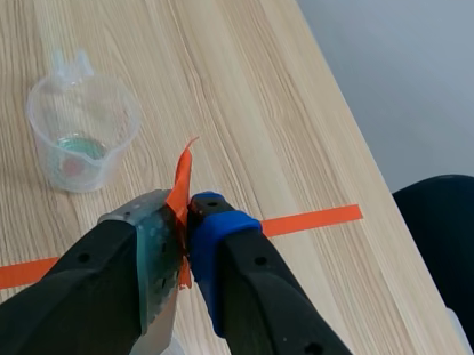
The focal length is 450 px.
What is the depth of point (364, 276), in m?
0.52
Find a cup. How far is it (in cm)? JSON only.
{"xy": [82, 113], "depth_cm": 48.2}
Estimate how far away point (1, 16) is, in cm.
50.4
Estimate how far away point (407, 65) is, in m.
0.99
